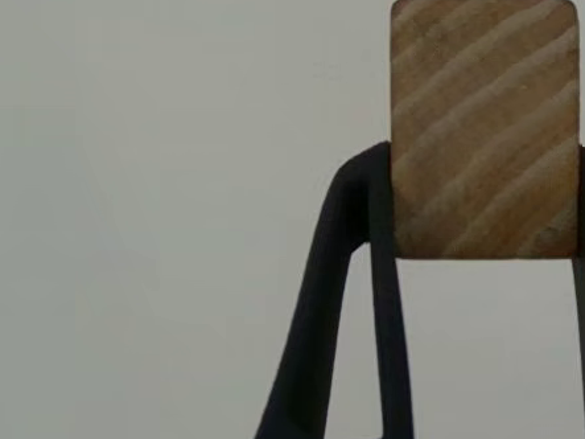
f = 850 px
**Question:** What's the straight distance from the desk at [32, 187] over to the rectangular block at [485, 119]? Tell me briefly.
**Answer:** Somewhere around 0.338 m.

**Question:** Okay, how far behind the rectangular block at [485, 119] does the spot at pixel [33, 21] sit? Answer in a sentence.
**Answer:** It's 0.246 m farther away.

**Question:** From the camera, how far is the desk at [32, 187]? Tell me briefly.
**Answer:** 0.415 m, roughly.

